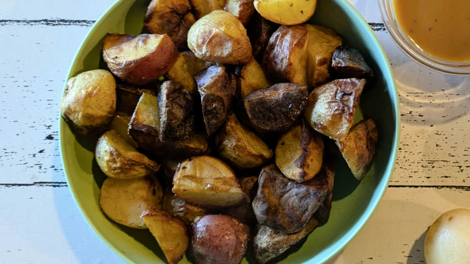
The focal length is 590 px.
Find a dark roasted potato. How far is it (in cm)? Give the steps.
Pixel: (273, 106)
Edge pixels: (240, 118), (307, 96)
Size in the image = sqrt((307 - 240)^2 + (118 - 96)^2) = 71 px
Real size: about 4.2 cm
Distance = focal length * real size / size in the image = 590 * 4.2 / 71 = 34.9 cm
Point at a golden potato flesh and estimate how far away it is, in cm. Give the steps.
Pixel: (206, 183)
Edge pixels: (174, 173), (244, 194)
Size in the image = sqrt((244 - 174)^2 + (194 - 173)^2) = 73 px
Real size: about 4.4 cm
Distance = focal length * real size / size in the image = 590 * 4.4 / 73 = 35.6 cm
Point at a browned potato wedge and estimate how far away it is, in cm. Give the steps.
Pixel: (138, 56)
Edge pixels: (103, 54), (175, 57)
Size in the image = sqrt((175 - 103)^2 + (57 - 54)^2) = 72 px
Real size: about 4.5 cm
Distance = focal length * real size / size in the image = 590 * 4.5 / 72 = 36.9 cm
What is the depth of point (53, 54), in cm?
42.4
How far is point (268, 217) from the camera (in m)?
0.36
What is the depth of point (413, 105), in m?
0.41
